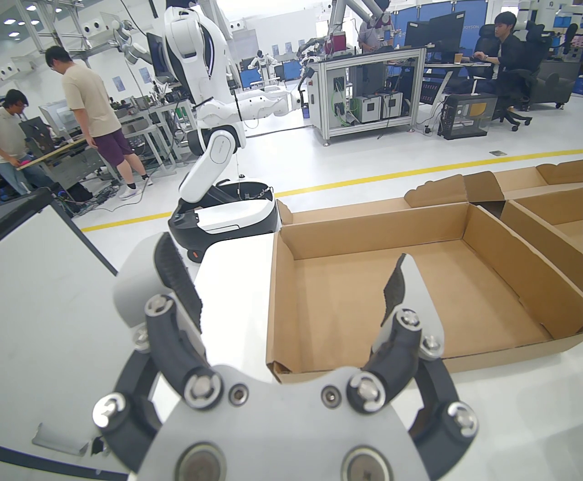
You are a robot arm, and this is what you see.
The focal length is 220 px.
Q1. Distance of the cardboard box at column 346, row 298 from the lens? Reply in plain English.
A1. It's about 0.31 m away.

Q2. Which is nearest the camera out of the point at column 128, row 43 and the point at column 223, row 222? Reply in plain English.
A2. Closer: the point at column 223, row 222

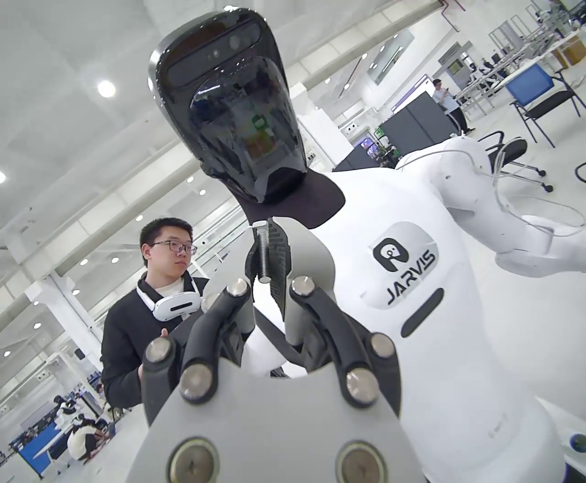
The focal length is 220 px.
Q3. Distance of the point at column 206, row 468 from the lens? Reply in plain English.
A3. It's about 0.04 m away.

Q4. Which is nearest the camera out of the point at column 236, row 51 and the point at column 474, row 25? Reply in plain English.
A4. Closer: the point at column 236, row 51

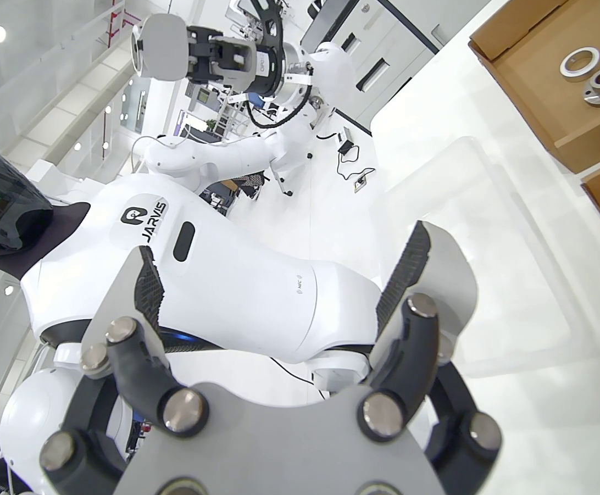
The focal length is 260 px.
Q5. Distance of the point at column 478, row 244 from the lens? Reply in plain English.
A5. It's about 0.41 m away.

Q6. Which is nearest the camera out of the point at column 126, row 315 and the point at column 324, row 263? Reply in plain English.
A6. Closer: the point at column 126, row 315

